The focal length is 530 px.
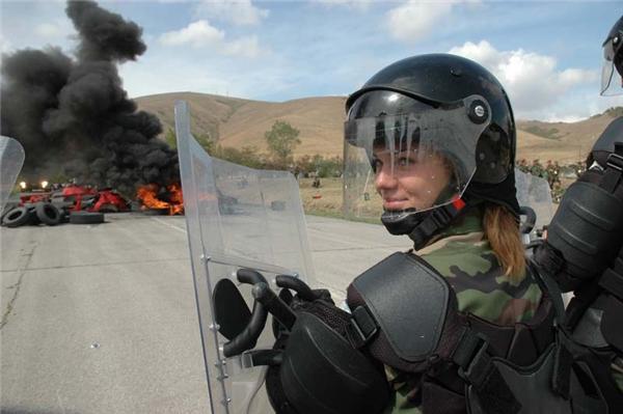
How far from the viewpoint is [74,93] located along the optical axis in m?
28.6

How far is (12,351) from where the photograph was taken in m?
4.83

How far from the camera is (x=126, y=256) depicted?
414 inches

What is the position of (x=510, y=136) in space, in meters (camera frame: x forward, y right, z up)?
(1.72, 0.64, 0.23)

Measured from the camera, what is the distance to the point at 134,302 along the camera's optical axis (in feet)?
21.7

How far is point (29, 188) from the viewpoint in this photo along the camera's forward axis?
43000mm

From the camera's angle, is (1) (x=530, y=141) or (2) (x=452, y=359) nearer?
(2) (x=452, y=359)

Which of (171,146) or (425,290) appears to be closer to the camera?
(425,290)

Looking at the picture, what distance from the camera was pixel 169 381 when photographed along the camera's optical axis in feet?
13.3

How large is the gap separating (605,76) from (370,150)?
1.47m

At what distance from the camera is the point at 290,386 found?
4.21 ft

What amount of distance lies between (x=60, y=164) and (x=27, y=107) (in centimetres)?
362

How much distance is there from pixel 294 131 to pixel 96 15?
2658cm

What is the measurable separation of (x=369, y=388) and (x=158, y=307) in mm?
5513

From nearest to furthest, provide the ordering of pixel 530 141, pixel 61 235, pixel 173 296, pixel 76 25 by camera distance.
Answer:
pixel 173 296 < pixel 61 235 < pixel 76 25 < pixel 530 141

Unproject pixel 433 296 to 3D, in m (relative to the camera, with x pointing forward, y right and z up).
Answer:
(1.22, 0.28, -0.20)

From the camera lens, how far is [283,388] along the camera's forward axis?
131 cm

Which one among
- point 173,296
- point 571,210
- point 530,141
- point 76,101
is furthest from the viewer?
point 530,141

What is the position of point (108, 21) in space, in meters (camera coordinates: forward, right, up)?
(33.50, -12.75, 11.68)

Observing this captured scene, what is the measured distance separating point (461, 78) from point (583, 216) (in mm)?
810

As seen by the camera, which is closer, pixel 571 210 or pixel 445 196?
pixel 445 196

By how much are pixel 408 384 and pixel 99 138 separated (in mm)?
30678

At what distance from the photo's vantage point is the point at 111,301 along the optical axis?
668 centimetres
